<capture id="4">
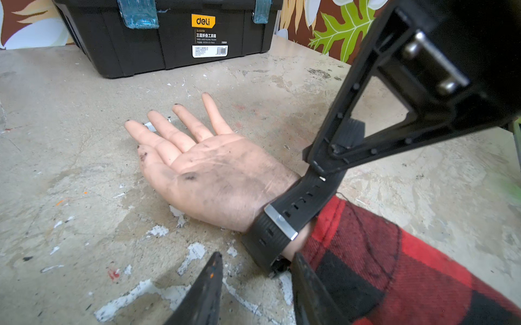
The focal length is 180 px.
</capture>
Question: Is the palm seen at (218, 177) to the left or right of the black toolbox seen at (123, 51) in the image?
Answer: right

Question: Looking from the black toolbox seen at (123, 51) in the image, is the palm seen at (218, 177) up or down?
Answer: down

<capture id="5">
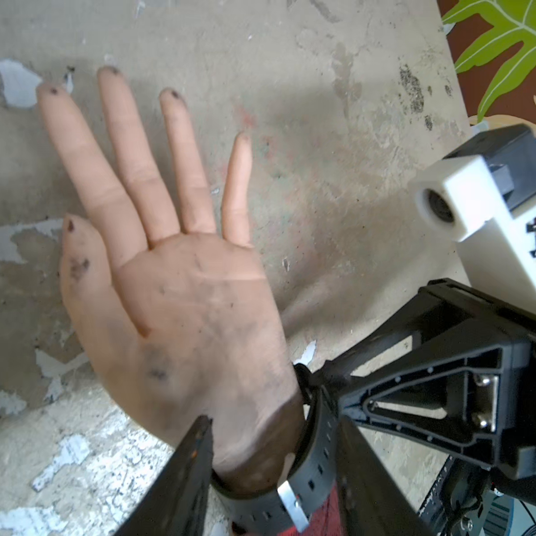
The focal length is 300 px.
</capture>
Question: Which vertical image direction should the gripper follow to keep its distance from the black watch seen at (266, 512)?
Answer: up

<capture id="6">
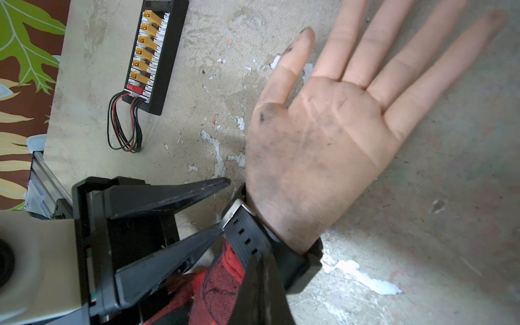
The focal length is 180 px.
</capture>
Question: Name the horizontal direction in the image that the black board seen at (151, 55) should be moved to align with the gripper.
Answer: right

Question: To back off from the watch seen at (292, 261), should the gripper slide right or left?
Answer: left

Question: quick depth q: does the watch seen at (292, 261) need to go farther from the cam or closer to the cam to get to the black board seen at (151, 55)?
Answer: farther

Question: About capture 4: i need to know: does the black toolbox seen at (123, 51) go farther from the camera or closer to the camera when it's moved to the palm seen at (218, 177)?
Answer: closer

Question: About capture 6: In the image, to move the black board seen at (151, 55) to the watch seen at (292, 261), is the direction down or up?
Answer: down

